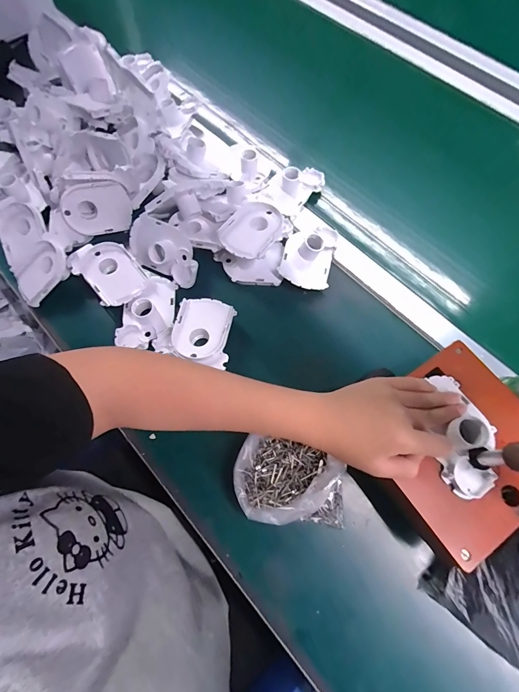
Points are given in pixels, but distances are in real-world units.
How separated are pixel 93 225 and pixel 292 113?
136.5 centimetres

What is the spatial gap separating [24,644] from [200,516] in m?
0.175

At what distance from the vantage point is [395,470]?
0.937 ft

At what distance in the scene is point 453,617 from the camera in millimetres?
323

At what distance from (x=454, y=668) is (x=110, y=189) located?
654 millimetres

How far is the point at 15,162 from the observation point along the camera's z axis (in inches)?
19.95

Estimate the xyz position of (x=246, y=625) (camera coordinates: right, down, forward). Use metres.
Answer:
(-0.018, 0.386, 0.459)

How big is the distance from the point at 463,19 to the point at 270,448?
4.820 ft

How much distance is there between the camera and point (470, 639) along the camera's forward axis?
0.319 meters

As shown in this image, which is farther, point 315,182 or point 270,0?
point 270,0

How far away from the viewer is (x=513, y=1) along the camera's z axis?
0.972 m

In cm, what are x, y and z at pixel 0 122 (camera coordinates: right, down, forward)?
(-40.0, -34.5, 51.3)

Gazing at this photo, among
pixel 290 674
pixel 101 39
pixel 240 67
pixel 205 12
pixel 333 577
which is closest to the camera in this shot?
pixel 333 577

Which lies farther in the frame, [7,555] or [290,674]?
[290,674]

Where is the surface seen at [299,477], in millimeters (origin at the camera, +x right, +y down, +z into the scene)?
(41, 134, 339)

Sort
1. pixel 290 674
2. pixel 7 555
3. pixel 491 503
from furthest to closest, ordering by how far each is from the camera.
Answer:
pixel 290 674, pixel 491 503, pixel 7 555

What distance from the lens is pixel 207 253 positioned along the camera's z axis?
44.3 centimetres

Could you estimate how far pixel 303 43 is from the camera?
1.233 metres

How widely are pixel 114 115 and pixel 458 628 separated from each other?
74.4 cm

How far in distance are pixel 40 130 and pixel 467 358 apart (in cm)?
61.4

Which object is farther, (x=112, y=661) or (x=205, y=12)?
(x=205, y=12)

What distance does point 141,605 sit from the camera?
252 mm

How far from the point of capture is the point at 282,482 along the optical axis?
33.6 centimetres
